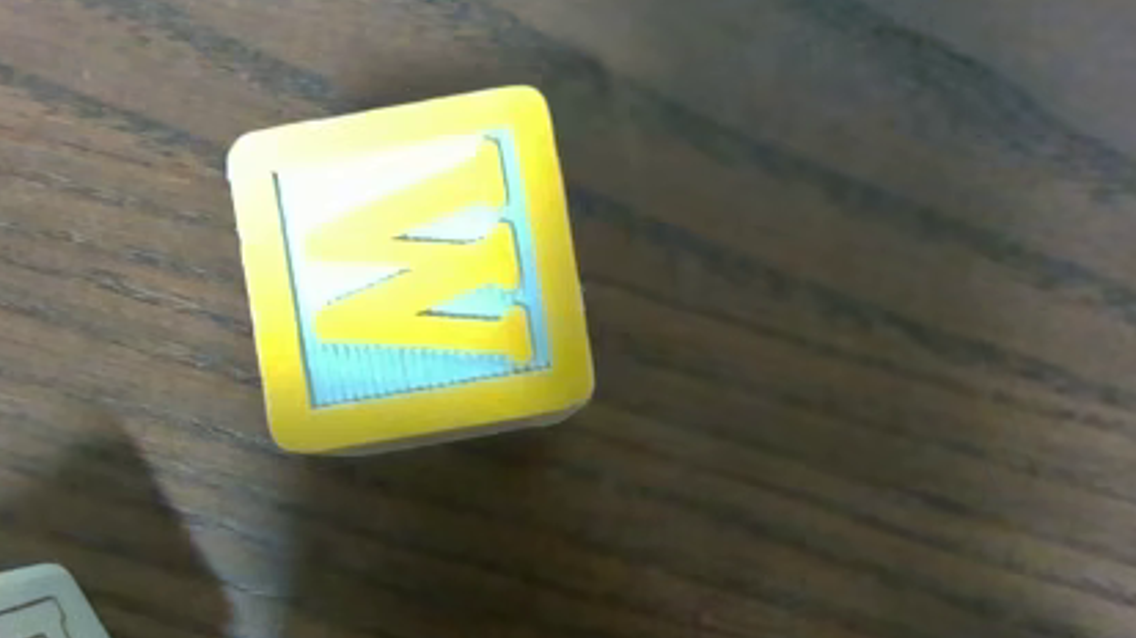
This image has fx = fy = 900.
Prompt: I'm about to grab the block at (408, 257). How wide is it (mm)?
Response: 29 millimeters

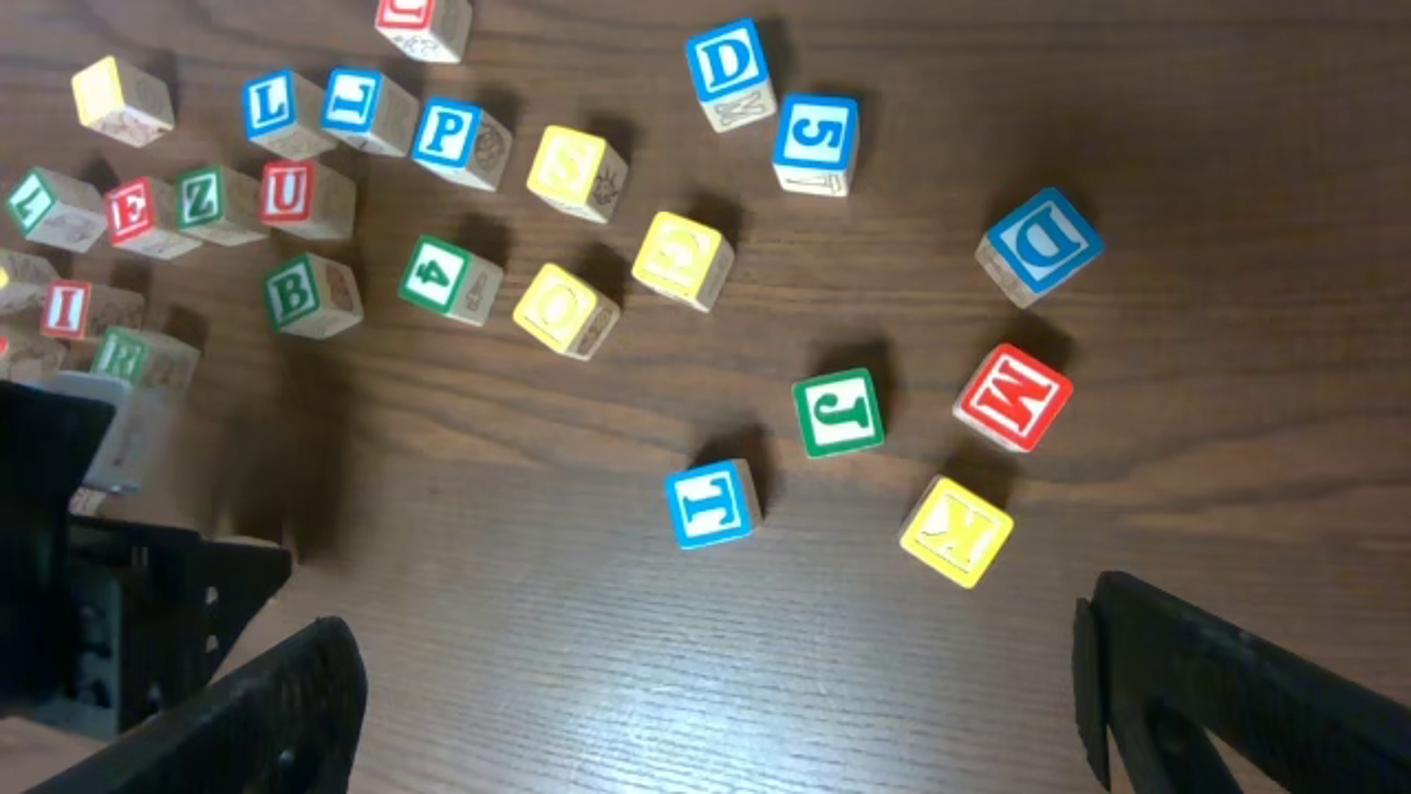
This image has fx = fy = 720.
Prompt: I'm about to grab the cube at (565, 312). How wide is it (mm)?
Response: 39 millimeters

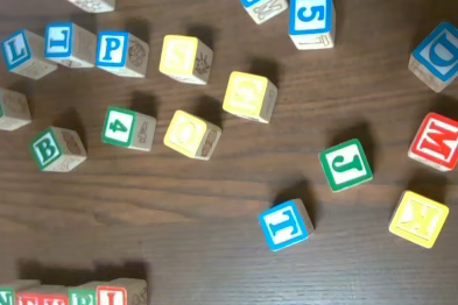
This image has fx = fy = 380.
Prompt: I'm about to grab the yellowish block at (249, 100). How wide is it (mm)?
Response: 37 millimeters

